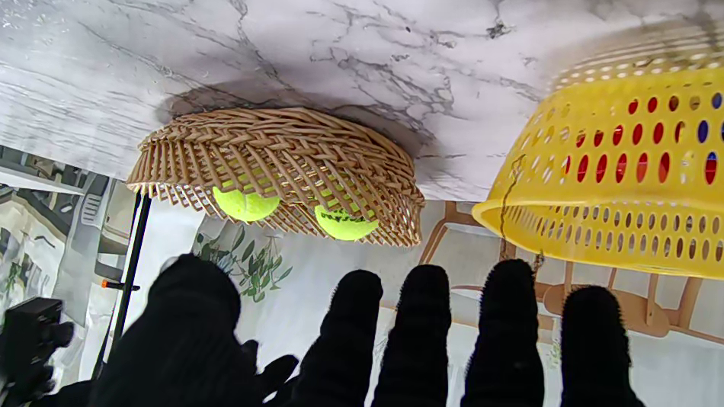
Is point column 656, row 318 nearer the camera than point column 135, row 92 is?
no
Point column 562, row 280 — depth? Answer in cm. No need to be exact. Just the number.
64
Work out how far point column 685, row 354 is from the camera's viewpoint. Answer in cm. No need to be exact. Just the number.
55
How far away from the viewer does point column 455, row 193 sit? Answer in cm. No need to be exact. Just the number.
46
